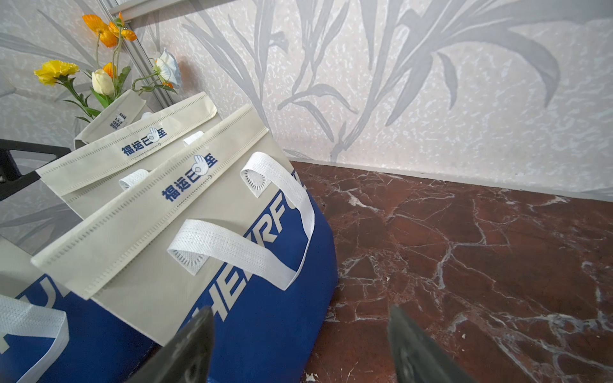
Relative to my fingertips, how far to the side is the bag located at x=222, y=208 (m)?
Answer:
0.073 m left
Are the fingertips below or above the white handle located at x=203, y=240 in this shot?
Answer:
below
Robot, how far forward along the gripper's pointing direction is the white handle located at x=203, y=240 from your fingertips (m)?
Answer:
0.072 m
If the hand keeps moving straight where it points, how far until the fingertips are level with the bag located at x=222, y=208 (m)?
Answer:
0.109 m
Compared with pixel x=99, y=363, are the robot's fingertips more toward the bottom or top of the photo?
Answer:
top
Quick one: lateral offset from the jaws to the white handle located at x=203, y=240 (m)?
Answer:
0.076 m left
